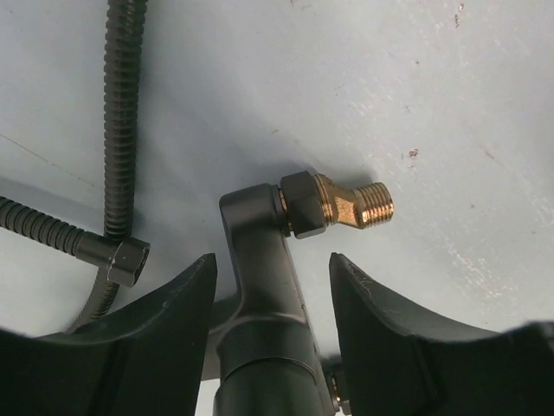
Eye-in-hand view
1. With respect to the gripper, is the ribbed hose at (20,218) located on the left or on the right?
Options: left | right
left
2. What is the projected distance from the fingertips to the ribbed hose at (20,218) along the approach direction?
2.0 cm.
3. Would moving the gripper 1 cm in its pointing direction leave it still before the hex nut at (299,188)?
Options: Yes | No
Yes
